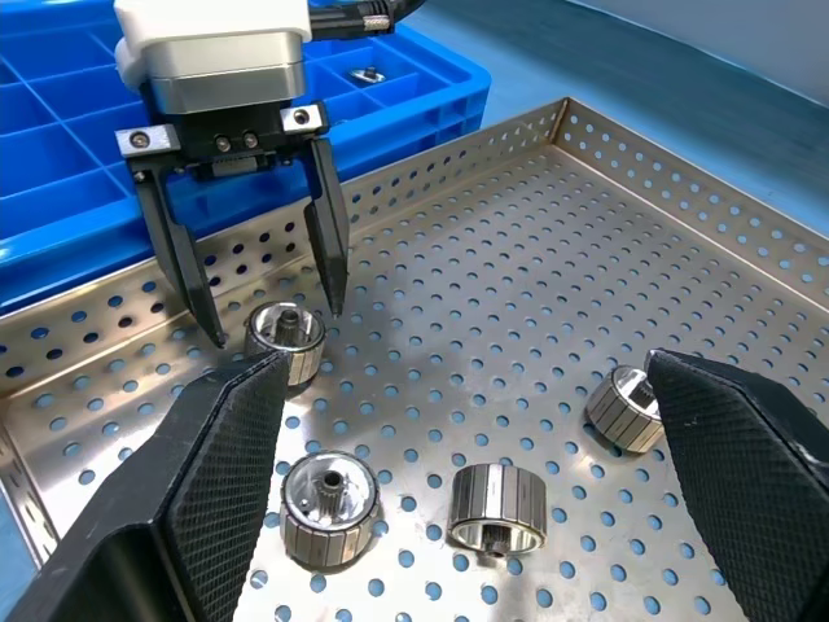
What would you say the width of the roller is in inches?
About 1.4 inches across.
